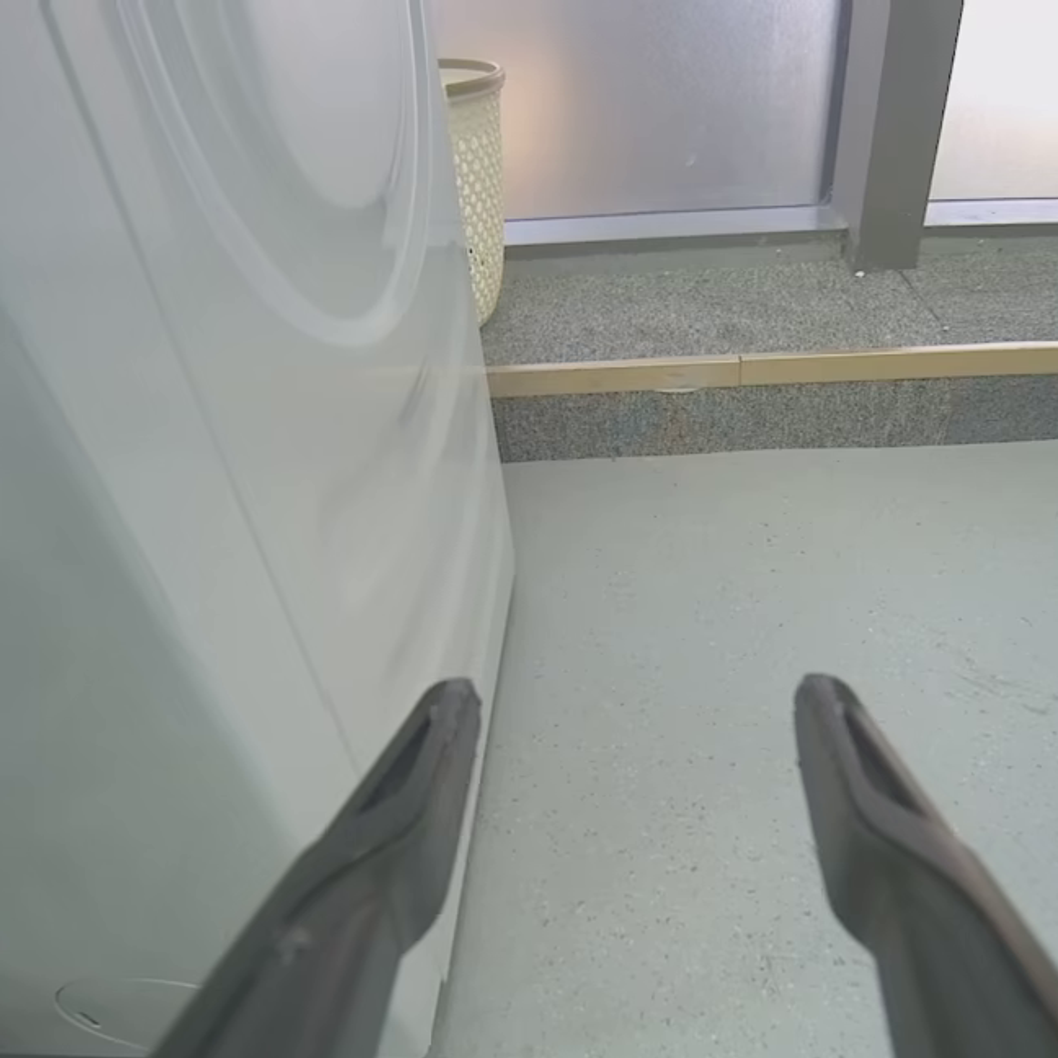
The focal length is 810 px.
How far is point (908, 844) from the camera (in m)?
0.080
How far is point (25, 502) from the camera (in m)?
0.186
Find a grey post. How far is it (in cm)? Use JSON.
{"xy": [911, 59], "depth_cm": 87.0}
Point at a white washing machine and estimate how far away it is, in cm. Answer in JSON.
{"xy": [41, 389], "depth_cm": 17.1}
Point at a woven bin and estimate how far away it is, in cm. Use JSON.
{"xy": [469, 75], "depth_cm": 73.3}
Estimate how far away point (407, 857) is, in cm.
8.0
